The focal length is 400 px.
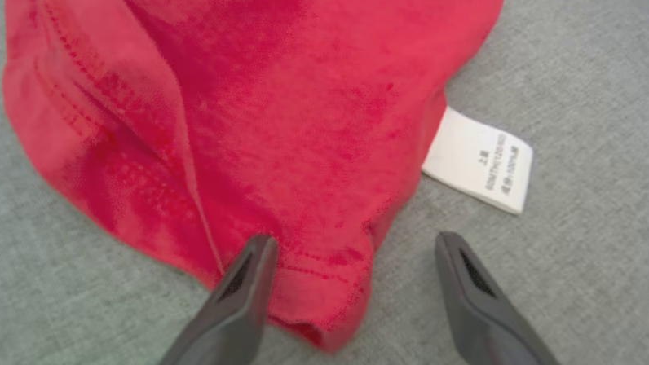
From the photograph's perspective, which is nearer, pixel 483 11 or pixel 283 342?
pixel 283 342

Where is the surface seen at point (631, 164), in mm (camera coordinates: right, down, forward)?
(100, -6, 123)

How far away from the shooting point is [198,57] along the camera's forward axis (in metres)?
0.120

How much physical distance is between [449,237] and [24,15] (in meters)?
0.155

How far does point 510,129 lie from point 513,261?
4.7cm

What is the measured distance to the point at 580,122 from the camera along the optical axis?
131 millimetres

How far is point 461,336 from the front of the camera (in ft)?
0.263

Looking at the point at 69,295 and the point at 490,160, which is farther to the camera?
the point at 490,160

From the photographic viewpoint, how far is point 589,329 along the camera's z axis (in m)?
0.093

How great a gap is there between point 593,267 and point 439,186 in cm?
4.7

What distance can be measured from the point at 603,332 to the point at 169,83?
0.126 metres

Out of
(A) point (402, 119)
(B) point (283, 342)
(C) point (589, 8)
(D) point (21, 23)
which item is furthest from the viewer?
(C) point (589, 8)

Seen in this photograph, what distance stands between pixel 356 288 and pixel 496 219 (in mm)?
46

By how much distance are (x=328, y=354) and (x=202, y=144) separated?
0.064 metres

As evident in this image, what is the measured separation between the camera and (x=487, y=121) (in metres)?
0.128

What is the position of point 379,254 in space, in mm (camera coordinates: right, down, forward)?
(14, 19, 102)

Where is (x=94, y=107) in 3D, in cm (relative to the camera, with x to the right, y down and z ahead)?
(-5.9, -1.9, 10.6)

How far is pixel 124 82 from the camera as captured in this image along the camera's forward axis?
0.102 metres

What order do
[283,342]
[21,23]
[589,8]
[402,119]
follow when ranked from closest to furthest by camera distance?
[283,342], [402,119], [21,23], [589,8]

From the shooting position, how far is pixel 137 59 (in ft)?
0.338

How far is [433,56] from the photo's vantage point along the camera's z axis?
13.1 centimetres

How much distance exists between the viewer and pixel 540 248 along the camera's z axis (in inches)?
4.11
